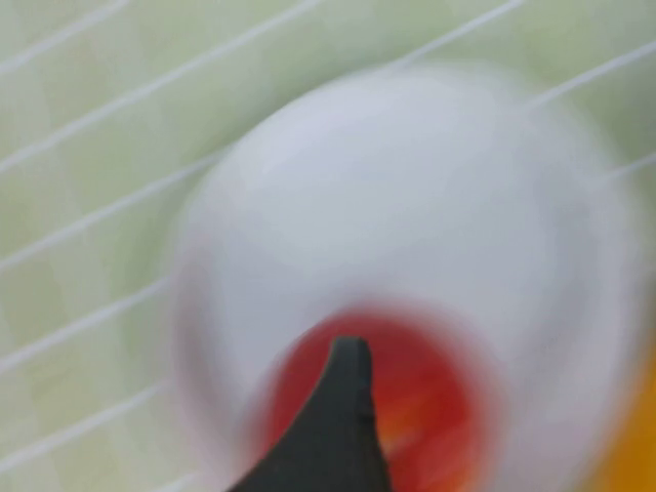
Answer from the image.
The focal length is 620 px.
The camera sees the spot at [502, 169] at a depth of 10 inches.
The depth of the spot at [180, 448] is 11 inches.
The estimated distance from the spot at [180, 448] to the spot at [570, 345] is 7 inches.
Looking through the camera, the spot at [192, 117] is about 11 inches away.
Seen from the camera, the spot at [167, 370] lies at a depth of 11 inches.
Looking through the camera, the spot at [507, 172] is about 10 inches away.
